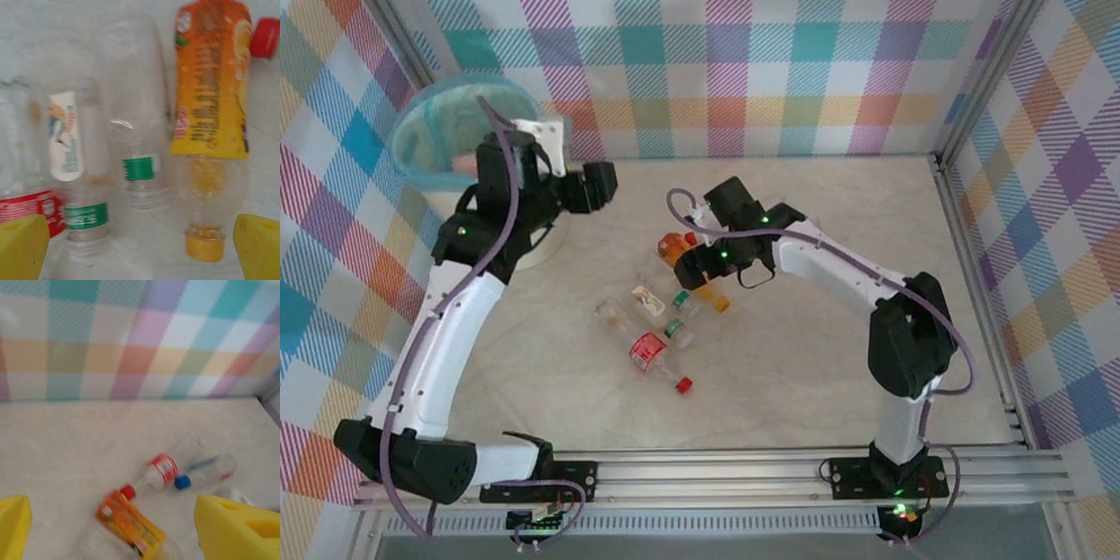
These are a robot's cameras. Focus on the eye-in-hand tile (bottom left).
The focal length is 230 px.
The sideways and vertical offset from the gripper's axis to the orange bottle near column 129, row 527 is 3 cm to the right and 27 cm down.
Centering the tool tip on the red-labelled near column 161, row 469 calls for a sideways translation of 10 cm to the right.
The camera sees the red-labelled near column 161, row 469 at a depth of 47 cm.
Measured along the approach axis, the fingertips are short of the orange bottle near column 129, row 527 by 20 cm.
